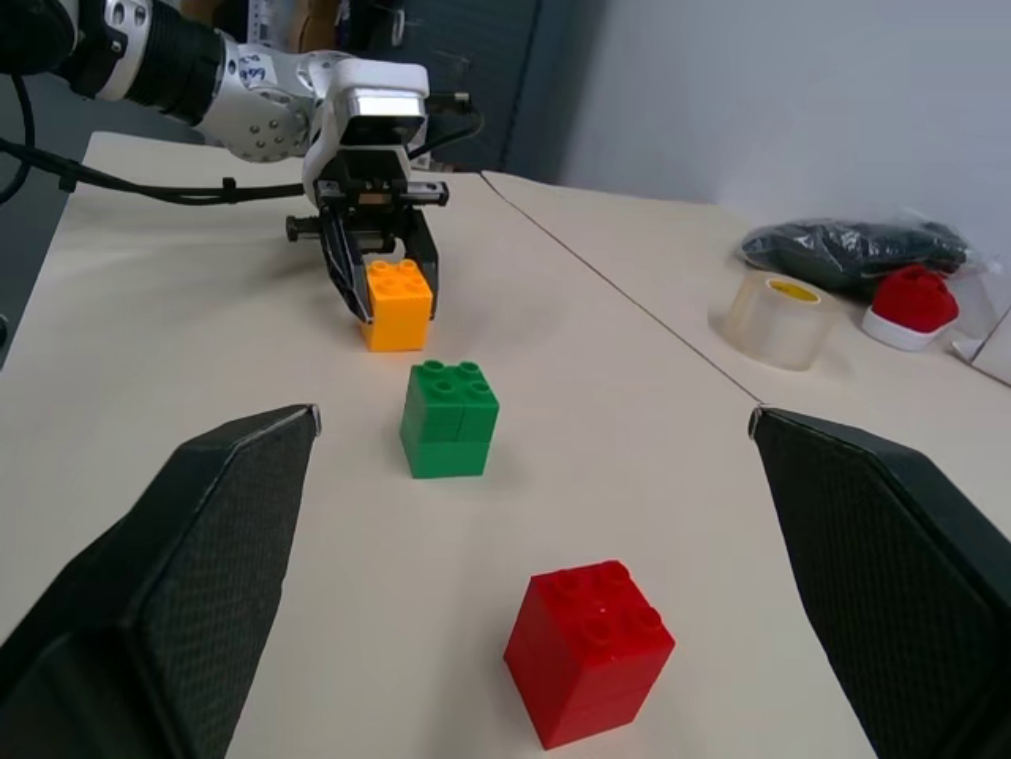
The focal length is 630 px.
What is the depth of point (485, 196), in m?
0.699
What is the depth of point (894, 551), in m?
0.067
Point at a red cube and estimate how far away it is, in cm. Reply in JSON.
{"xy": [590, 652], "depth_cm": 16.0}
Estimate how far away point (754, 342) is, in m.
0.457
